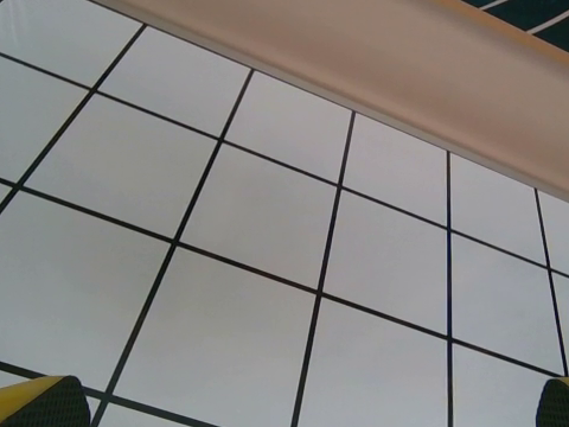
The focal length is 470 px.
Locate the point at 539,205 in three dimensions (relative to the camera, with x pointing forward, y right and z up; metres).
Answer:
(0.443, 0.248, 0.008)

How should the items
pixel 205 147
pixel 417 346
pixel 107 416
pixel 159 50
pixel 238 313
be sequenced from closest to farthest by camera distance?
1. pixel 107 416
2. pixel 238 313
3. pixel 417 346
4. pixel 205 147
5. pixel 159 50

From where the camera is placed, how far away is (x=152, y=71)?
15.22 inches

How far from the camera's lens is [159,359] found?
257 millimetres

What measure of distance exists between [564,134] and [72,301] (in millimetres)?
452

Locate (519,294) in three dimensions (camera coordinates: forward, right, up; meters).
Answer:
(0.367, 0.190, -0.065)

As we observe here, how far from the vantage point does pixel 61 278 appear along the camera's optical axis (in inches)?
10.54

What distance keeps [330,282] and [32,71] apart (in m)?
0.263

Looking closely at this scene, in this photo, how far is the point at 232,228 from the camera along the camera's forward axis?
0.322 m

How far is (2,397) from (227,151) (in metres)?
0.289

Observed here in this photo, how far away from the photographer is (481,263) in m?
0.373

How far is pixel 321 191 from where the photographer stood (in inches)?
14.41

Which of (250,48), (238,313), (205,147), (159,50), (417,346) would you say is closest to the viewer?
(238,313)

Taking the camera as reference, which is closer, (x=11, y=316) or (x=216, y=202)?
(x=11, y=316)

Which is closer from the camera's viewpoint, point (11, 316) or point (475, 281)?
point (11, 316)

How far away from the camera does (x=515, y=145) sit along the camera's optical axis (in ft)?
1.528

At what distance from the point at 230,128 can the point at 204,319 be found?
6.40 inches

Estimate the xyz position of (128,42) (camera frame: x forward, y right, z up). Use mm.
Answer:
(399, -129, 142)

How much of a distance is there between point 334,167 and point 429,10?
0.156 m

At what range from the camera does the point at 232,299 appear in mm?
291

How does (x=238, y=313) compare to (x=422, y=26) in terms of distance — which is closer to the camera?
(x=238, y=313)

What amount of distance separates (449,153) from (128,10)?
321mm

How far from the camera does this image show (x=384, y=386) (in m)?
0.287
